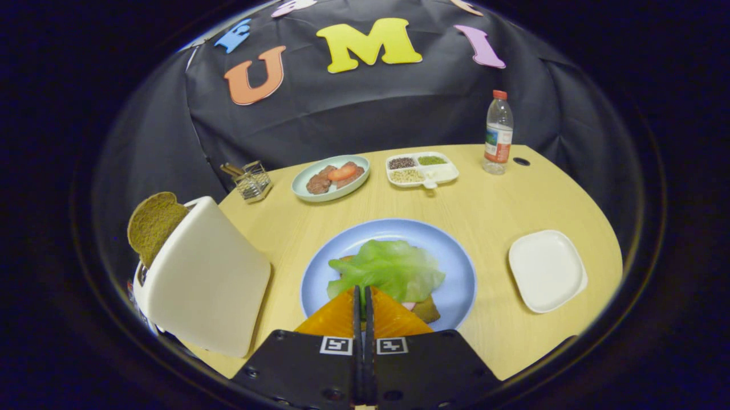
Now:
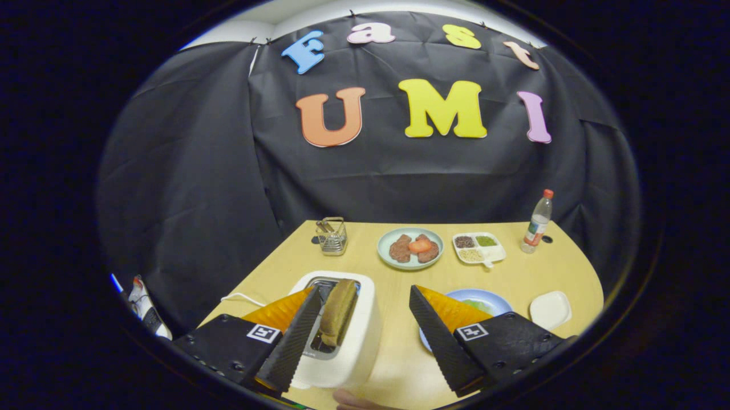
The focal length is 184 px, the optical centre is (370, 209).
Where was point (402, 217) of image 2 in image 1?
[338, 151]
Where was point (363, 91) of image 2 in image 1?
[283, 48]
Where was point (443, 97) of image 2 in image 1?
[365, 33]
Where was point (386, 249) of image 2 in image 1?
[304, 183]
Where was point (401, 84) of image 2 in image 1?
[319, 32]
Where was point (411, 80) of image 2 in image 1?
[329, 27]
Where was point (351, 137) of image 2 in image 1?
[275, 87]
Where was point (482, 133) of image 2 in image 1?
[417, 58]
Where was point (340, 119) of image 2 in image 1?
[263, 75]
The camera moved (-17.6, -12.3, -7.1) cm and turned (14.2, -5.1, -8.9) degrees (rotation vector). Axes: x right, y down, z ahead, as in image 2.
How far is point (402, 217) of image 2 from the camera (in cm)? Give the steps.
In image 1: (338, 151)
Lens distortion: too large to triangulate
Depth ~ 83.3 cm
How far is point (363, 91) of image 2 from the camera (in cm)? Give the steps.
In image 1: (283, 48)
Lens distortion: too large to triangulate
Depth ~ 64.2 cm
